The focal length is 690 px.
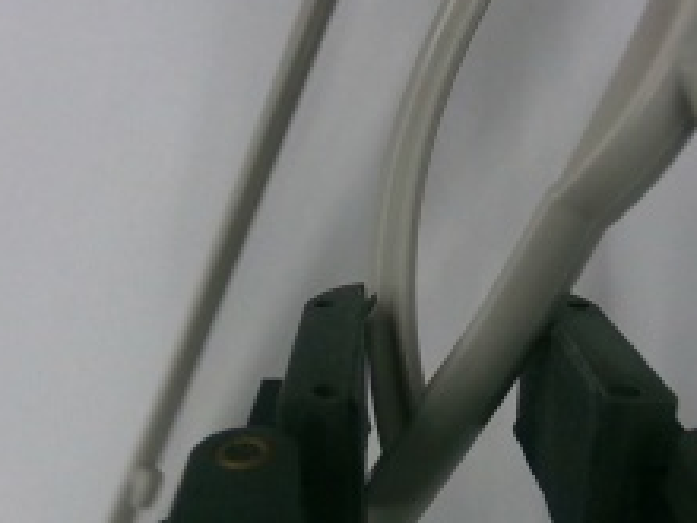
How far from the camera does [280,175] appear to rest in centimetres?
20.7

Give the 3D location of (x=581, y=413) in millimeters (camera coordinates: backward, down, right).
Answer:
(-74, 17, 26)

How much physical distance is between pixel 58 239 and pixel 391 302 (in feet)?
0.585

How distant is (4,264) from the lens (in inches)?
9.87

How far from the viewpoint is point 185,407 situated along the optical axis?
0.196m

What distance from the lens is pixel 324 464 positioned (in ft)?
0.242

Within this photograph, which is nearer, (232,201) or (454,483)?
(454,483)

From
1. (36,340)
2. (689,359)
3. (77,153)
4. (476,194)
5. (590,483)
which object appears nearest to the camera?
(590,483)

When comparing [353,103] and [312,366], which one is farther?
[353,103]

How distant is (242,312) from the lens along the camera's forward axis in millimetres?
198

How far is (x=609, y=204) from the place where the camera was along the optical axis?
68mm

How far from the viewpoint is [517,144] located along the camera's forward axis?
0.581ft

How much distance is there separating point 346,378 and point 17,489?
0.179 meters

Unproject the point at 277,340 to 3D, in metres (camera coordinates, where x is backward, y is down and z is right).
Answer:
(-0.189, 0.022, -0.019)

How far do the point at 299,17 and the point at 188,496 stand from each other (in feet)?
0.627

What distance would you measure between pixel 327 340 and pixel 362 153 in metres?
0.116

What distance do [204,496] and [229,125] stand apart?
0.176 meters

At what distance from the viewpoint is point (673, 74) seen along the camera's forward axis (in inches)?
2.34

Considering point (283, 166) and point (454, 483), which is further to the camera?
point (283, 166)

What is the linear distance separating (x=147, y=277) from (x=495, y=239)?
111 millimetres

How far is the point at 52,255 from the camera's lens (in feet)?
0.792

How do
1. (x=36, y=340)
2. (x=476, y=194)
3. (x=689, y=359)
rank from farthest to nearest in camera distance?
(x=36, y=340), (x=476, y=194), (x=689, y=359)

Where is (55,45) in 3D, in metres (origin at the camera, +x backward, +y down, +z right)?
(-0.280, -0.085, -0.115)
